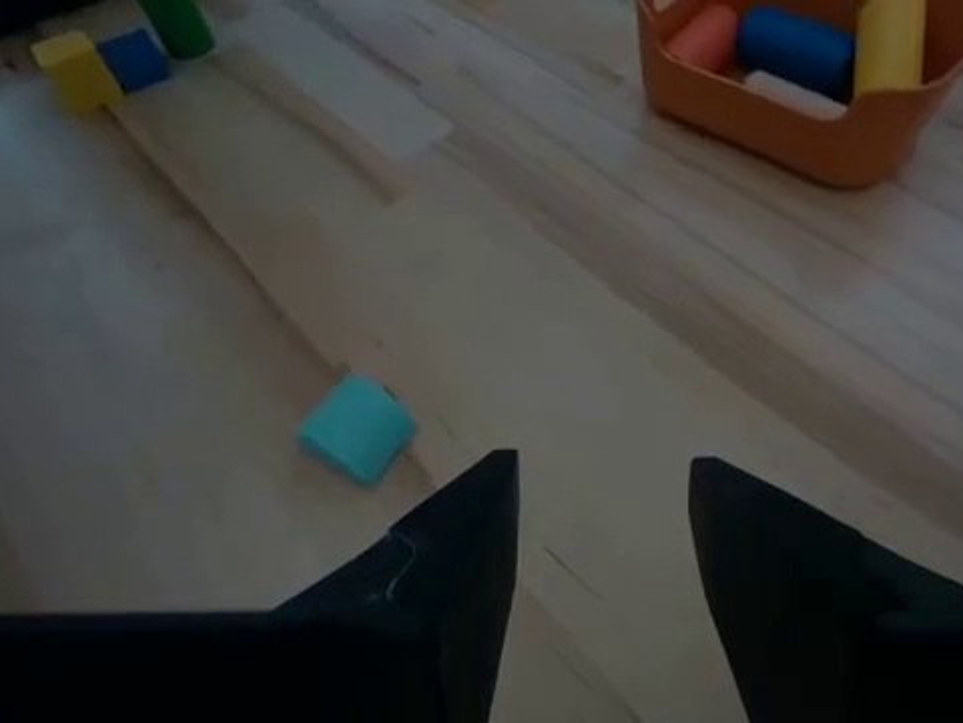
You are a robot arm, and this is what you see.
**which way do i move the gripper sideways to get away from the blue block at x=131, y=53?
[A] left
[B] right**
[B] right

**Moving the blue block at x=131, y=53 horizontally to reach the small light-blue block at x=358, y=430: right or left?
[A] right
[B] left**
[A] right

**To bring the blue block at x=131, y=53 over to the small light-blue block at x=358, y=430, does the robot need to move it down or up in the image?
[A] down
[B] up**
[A] down

